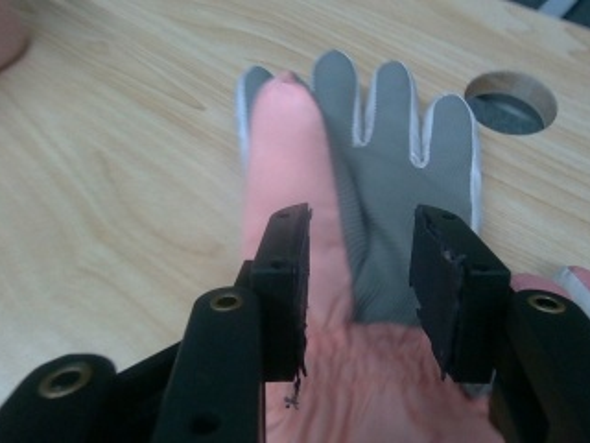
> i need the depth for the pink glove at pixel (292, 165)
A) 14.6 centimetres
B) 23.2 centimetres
A
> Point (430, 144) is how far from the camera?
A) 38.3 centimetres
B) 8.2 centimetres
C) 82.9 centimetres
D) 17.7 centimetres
D
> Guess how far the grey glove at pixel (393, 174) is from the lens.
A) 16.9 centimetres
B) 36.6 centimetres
A
